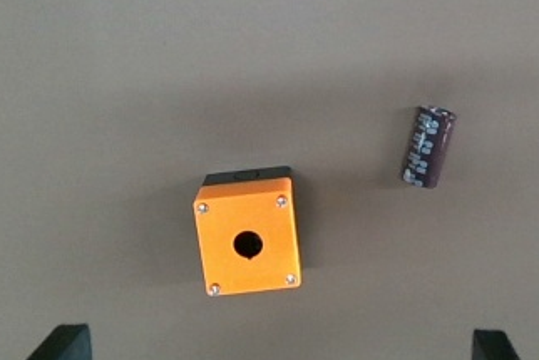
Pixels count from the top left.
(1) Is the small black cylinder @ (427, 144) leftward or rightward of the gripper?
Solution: right
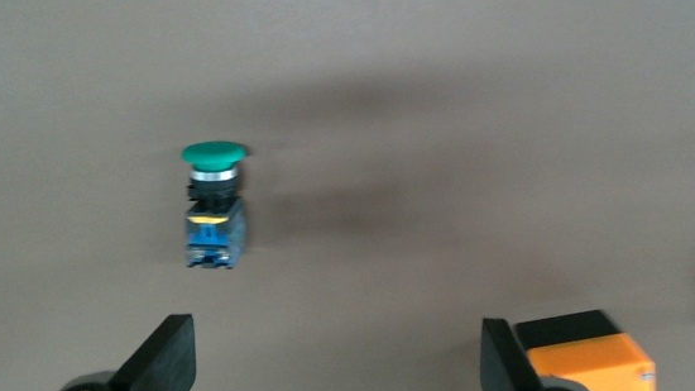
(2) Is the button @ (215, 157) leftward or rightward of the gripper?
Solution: left
